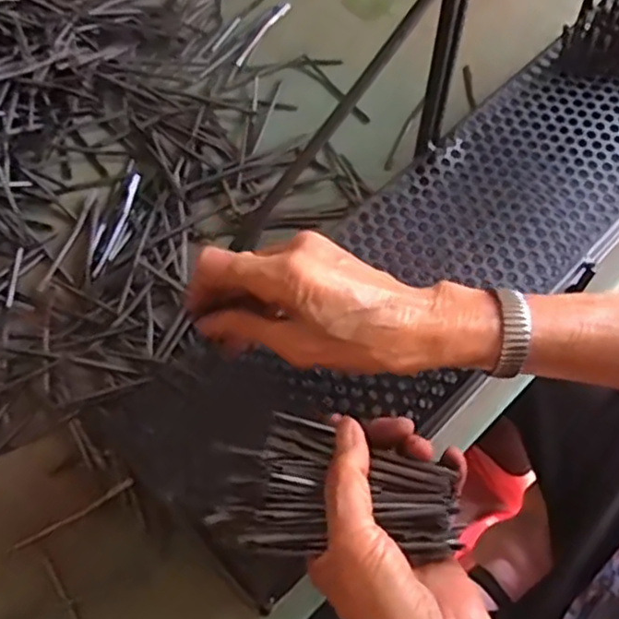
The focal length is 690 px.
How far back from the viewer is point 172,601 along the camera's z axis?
1.584 ft

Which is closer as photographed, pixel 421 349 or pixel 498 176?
pixel 421 349

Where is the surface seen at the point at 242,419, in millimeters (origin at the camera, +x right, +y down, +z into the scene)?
(-40, 67, 437)

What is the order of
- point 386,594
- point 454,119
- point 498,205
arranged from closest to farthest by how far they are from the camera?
point 386,594, point 498,205, point 454,119

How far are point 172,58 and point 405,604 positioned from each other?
1.720ft

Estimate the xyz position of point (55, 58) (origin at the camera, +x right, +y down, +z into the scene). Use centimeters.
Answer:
(-21.2, -21.2, 59.9)

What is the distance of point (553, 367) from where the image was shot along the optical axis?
381mm

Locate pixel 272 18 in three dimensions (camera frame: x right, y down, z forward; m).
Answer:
(-0.035, -0.286, 0.677)

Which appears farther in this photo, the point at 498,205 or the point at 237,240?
the point at 237,240

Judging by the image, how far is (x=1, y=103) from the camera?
587 millimetres

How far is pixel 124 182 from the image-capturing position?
0.591 metres

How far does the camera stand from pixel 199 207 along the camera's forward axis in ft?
1.956

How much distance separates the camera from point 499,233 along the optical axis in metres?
0.477

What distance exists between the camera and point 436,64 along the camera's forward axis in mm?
444

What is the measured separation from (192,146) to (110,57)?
129 millimetres

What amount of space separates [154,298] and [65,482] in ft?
0.476

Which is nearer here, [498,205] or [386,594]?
[386,594]

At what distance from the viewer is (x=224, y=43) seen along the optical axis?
66.5 cm

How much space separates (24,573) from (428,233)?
0.350 m

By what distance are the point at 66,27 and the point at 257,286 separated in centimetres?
41.4

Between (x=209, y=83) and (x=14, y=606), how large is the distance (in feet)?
1.455

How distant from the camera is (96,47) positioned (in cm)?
65.6

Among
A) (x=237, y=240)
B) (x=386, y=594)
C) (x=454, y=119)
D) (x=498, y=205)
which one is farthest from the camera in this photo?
(x=454, y=119)
